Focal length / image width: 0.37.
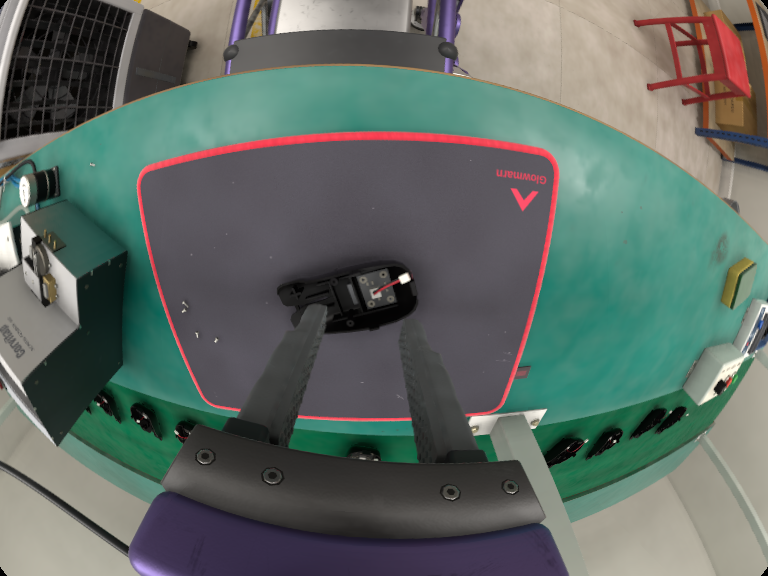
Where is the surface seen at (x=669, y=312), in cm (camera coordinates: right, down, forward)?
(36.1, 3.1, 23.2)

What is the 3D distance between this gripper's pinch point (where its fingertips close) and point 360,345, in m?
0.067

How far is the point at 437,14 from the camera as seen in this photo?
1.039 ft

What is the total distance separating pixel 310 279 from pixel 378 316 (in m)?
0.054

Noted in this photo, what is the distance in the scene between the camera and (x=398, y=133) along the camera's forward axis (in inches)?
6.35

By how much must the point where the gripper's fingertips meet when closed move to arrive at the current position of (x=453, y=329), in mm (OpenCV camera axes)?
(68, 12, 57)

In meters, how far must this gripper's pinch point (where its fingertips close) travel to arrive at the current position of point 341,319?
0.042

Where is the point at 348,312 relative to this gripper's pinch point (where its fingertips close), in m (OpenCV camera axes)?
(-0.014, -0.004, 0.042)

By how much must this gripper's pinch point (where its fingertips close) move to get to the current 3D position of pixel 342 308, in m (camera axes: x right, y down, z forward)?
(-0.019, -0.006, 0.045)

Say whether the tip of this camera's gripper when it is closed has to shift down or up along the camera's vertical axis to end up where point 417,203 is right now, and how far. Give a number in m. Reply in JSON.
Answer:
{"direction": "up", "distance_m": 0.077}

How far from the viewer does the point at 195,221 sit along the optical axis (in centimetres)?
18.0

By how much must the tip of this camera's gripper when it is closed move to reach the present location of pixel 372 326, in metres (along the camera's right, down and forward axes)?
(0.004, 0.004, 0.026)

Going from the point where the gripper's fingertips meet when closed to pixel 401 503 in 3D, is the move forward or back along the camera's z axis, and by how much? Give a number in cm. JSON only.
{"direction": "back", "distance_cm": 12.1}

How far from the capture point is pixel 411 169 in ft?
0.562

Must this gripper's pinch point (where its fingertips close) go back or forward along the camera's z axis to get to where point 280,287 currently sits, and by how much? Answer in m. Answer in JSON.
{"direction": "forward", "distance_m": 0.029}

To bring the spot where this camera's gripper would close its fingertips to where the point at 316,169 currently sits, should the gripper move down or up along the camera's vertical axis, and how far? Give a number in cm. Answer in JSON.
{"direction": "up", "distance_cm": 9.8}

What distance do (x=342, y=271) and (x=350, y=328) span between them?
4.3 cm

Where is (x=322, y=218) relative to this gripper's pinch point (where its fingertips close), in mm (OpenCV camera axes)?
(-29, -68, 18)

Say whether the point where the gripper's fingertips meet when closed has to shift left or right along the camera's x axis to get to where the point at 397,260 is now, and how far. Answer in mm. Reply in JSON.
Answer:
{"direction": "right", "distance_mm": 21}

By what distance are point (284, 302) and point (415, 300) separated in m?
0.095
